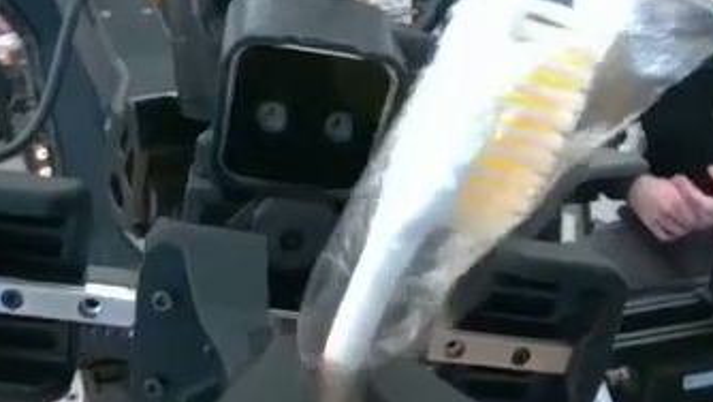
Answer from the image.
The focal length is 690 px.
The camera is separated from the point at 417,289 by ten centimetres.
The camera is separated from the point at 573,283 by twenty centimetres.
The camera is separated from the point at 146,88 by thirty-two centimetres.
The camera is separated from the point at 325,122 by eighteen centimetres.
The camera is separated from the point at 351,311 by ten centimetres.
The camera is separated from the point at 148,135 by twenty-eight centimetres.
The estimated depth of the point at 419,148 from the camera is nine centimetres.
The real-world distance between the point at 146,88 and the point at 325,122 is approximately sixteen centimetres.
